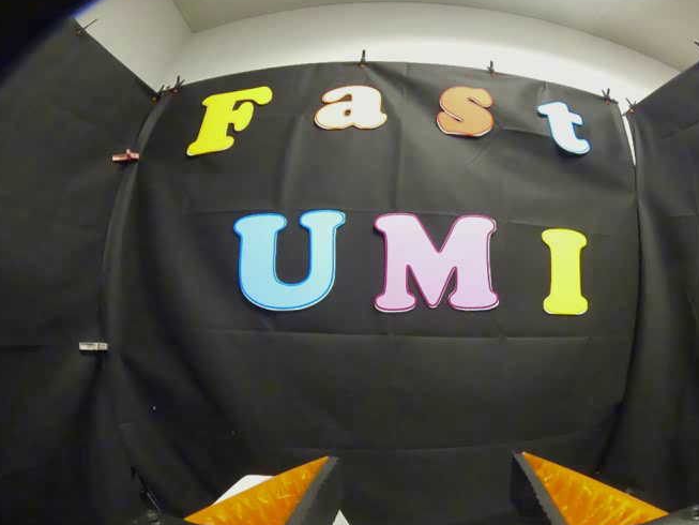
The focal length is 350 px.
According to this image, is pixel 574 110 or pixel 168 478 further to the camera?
pixel 574 110

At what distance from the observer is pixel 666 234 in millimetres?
817

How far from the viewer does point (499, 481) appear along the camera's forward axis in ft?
2.668

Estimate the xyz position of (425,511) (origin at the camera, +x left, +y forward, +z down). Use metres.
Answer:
(-0.190, 0.810, 0.880)

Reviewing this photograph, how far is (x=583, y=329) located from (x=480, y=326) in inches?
14.31

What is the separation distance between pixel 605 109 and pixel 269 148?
131.9cm

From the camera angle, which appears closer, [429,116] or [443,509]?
[443,509]

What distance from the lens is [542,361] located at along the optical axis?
885 mm

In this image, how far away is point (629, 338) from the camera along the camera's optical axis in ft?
2.898

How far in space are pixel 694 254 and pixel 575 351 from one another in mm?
551

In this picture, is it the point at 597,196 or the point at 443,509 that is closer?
the point at 443,509

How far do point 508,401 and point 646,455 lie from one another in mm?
598

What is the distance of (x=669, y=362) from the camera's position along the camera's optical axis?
716 millimetres

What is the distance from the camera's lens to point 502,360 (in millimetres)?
892

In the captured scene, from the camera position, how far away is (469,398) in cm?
87.2

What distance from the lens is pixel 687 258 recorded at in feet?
2.337

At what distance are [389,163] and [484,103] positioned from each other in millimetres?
469

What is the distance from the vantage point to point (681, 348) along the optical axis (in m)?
0.682

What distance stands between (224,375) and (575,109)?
1638 millimetres

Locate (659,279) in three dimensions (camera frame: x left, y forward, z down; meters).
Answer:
(-1.010, 0.829, 0.015)

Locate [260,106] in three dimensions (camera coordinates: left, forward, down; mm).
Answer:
(357, 1152, -661)
